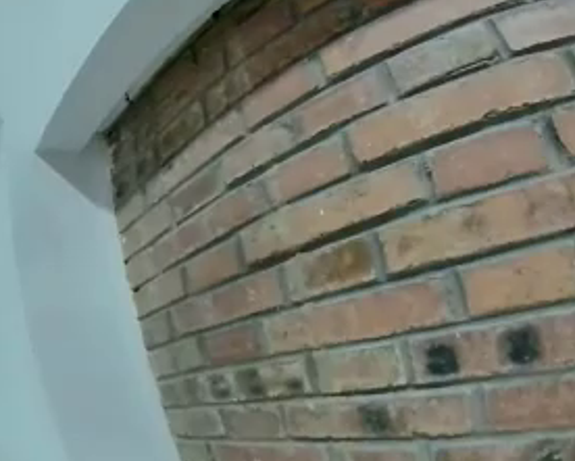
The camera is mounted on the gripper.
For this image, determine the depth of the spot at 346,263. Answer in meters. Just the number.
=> 0.345
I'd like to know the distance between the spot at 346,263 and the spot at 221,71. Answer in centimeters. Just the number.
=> 35.3
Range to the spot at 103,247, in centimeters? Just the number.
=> 59.1
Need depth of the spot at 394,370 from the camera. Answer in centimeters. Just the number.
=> 29.8
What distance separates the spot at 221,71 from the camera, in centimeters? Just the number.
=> 48.7
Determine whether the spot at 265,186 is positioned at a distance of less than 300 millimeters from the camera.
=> no
